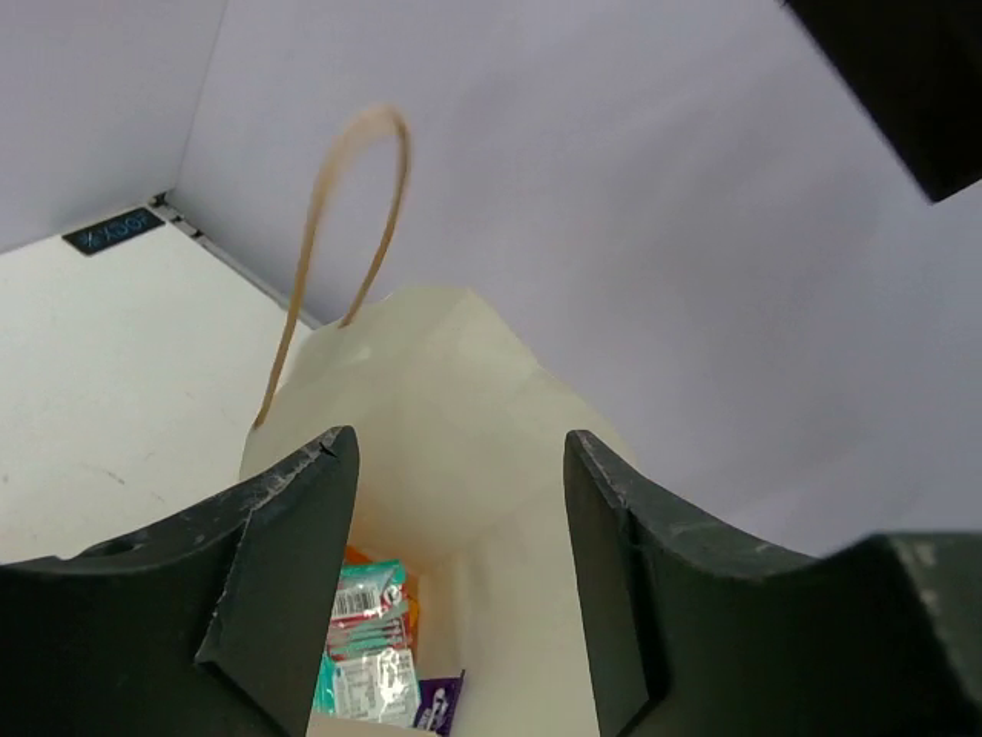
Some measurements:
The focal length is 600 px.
To reach the purple packet, the hand has to go left.
From the lens, the purple packet is about 39.9 centimeters away.
